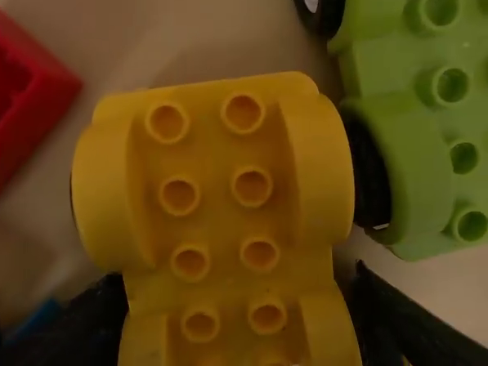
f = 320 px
Is the red block seen at [20, 90]'s pixel x-coordinate greater than half the image width?
Answer:
no
If a banner gradually covered the image from the top down, which of the red block seen at [20, 90] or the larger yellow block seen at [212, 188] would be hidden first?
Answer:
the red block
If the photo were rotated 180 degrees, would the red block seen at [20, 90] be to the left or right of the green block seen at [410, 41]?
Answer:
right
If this photo were placed immediately to the left of another photo, would the green block seen at [410, 41] be closer to the join than to this photo's outer edge?
Answer:
yes
